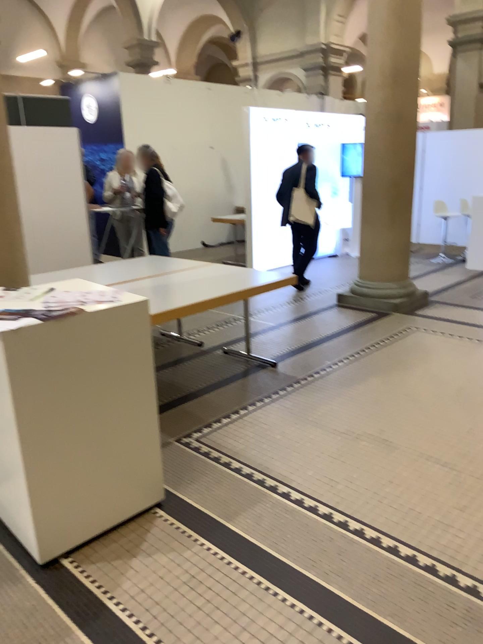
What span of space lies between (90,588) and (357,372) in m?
2.52

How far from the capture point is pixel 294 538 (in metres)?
2.24

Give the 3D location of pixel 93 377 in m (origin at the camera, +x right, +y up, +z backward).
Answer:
(-0.59, -0.23, -2.12)

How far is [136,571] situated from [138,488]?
383mm

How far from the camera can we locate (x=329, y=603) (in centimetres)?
190

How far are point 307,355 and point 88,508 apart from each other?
8.18ft

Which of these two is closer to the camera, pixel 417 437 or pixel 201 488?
pixel 201 488

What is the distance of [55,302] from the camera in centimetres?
220

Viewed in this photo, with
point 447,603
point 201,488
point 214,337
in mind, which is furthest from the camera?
point 214,337

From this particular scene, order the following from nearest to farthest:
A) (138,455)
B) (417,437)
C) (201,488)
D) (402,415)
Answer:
1. (138,455)
2. (201,488)
3. (417,437)
4. (402,415)

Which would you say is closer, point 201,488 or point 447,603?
point 447,603

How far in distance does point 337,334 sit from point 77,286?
2852 millimetres

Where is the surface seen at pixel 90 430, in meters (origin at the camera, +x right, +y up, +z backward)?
(-0.61, -0.45, -2.16)

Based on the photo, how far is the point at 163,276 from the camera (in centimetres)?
371

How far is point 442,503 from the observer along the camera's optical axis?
2.43m

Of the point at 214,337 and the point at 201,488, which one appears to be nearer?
the point at 201,488

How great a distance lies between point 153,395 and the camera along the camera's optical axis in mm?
2365

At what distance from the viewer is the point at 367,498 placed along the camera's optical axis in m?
2.48

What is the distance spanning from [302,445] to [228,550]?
0.91 meters

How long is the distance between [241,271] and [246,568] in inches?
88.2

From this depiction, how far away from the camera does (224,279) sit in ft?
12.1

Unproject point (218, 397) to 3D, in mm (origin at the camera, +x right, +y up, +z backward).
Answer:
(-162, -530, -3658)

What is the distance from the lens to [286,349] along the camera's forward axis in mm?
4488
